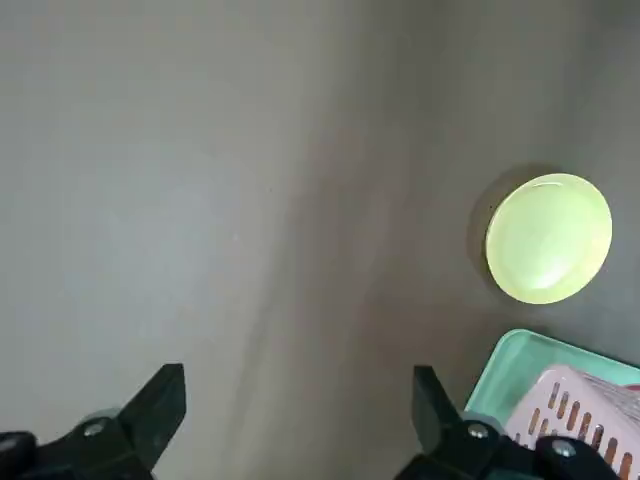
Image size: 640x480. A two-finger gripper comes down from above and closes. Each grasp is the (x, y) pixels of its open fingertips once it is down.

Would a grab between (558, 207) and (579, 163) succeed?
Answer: Yes

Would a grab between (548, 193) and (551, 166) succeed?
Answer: Yes

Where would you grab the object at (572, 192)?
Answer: [[559, 199], [571, 168]]

